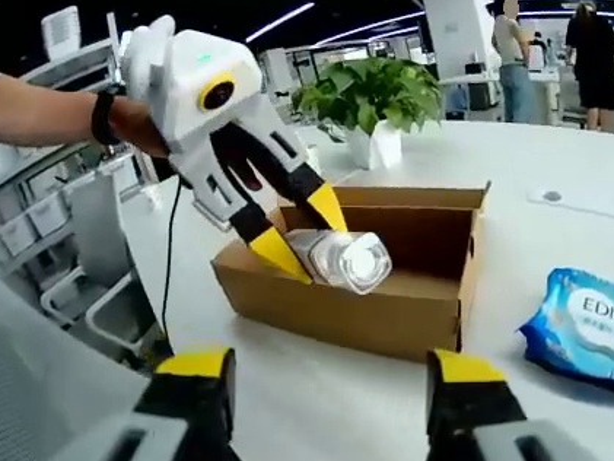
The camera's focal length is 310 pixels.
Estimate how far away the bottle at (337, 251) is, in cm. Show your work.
True size ≈ 3.2 cm
Edges: (336, 288), (339, 231)
Size in the image = √((339 − 336)² + (288 − 231)²) = 57 px
Distance = focal length × true size ÷ size in the image = 310 × 3.2 ÷ 57 = 17.4 cm
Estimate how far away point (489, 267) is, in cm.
35.9
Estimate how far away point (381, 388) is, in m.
0.25
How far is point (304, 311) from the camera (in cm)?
30.7
